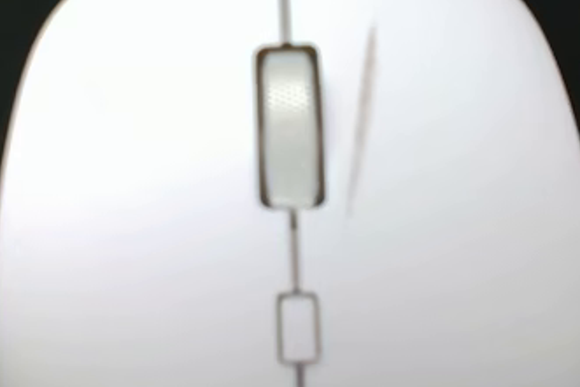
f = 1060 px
Query: To line the hand up with the mouse at pixel x=297, y=233, how far left or right, and how far up or down? If it isn't there, say 'skip'.
Result: 0cm right and 2cm up to line up with the mouse at pixel x=297, y=233.
